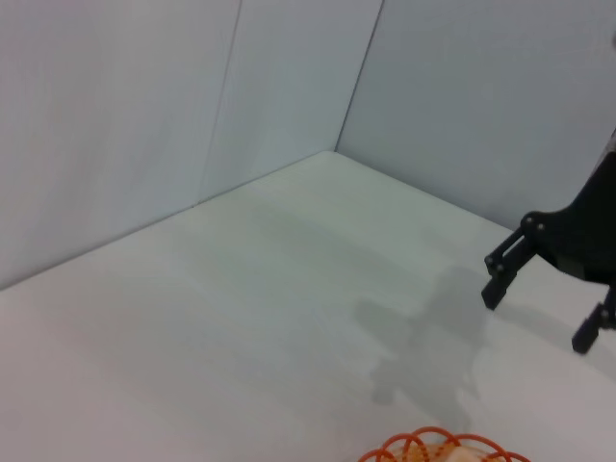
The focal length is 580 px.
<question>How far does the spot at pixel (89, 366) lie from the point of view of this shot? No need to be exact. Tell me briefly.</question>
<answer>The distance between the lens and the spot at pixel (89, 366) is 45 centimetres.</answer>
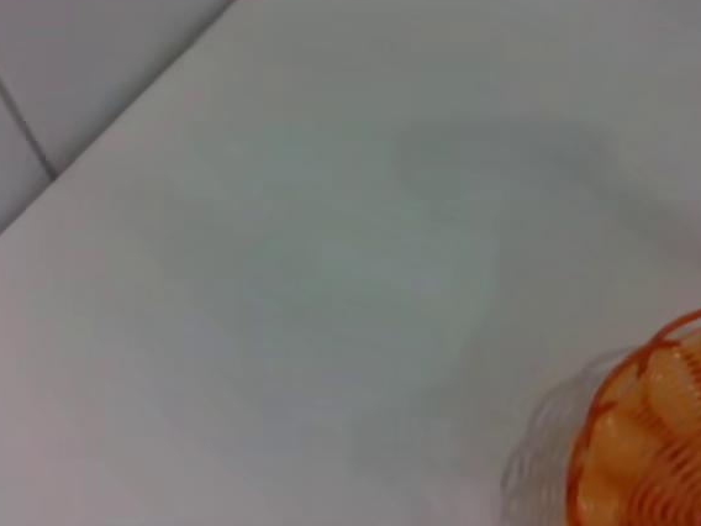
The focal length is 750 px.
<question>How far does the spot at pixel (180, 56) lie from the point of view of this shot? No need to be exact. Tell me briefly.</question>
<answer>The distance between the lens and the spot at pixel (180, 56) is 42 centimetres.</answer>
